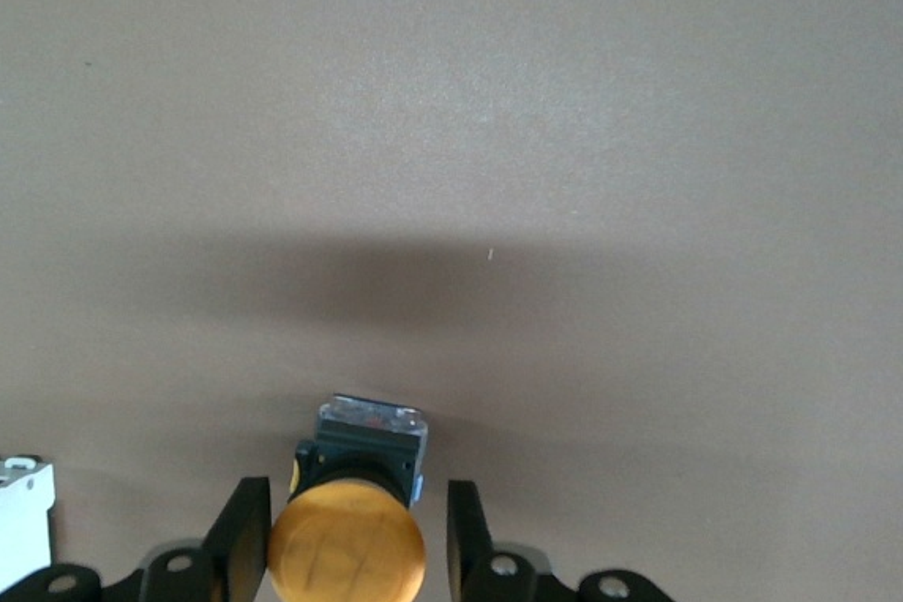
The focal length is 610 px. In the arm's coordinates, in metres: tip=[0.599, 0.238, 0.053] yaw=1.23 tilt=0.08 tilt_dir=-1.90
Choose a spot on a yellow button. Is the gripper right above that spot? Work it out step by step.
Yellow button: at (351, 542)
Going straight down, the gripper lands at: (361, 515)
Offset right in the image ≈ 0.001 m
Offset up in the image ≈ 0.007 m (as if seen from straight overhead; perspective puts the point's pixel below the landing spot)
Image right, in the arm's axes = (cos(yaw), sin(yaw)) = (cos(1.23), sin(1.23)) = (0.334, 0.942)
Image up, in the arm's axes = (-sin(yaw), cos(yaw)) = (-0.942, 0.334)
Move = offset right × image right + offset up × image up = 0.001 × (0.334, 0.942) + 0.007 × (-0.942, 0.334) = (-0.006, 0.003) m
Goal = tip + move = (0.599, 0.238) + (-0.006, 0.003) = (0.593, 0.241) m
Length of the move = √((-0.006)² + 0.003²) = 0.007 m
Lined up (within 0.02 m)? 0.007 < 0.02, so yes
